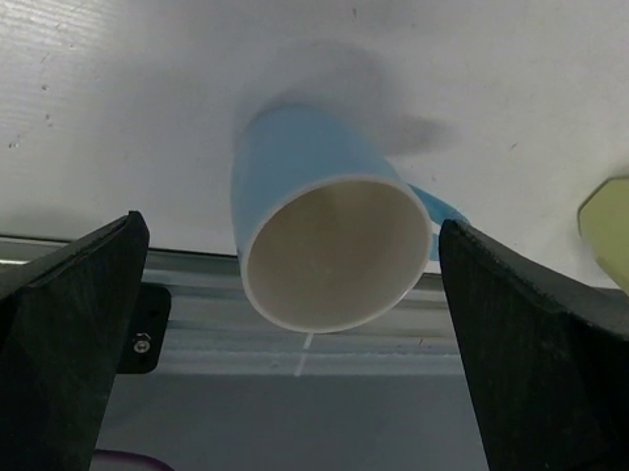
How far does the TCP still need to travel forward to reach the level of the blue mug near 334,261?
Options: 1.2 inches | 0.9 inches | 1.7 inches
1.7 inches
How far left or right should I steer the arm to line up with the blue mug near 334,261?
Right by 0.6 inches.
